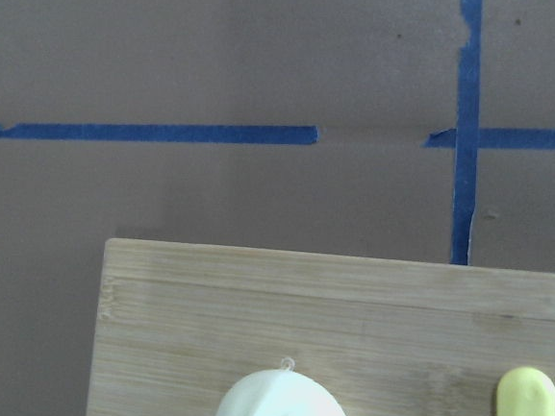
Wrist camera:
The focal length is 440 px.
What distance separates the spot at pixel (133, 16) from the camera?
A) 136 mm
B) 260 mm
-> B
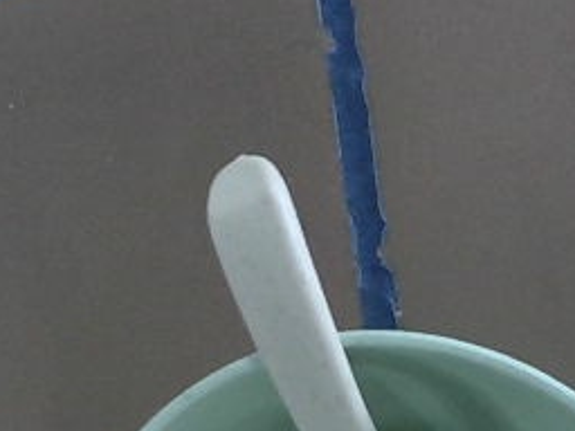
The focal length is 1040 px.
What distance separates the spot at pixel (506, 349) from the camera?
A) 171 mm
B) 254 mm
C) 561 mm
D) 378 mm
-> B
